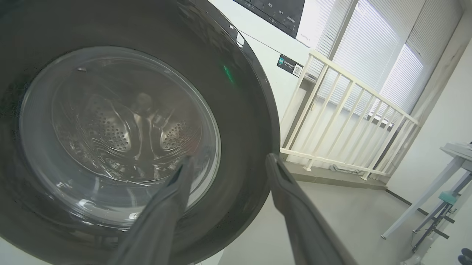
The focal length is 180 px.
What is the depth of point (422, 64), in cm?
219.9
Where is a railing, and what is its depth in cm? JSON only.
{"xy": [363, 148], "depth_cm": 230.7}
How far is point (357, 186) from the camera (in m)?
2.26
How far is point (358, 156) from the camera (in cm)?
237.2
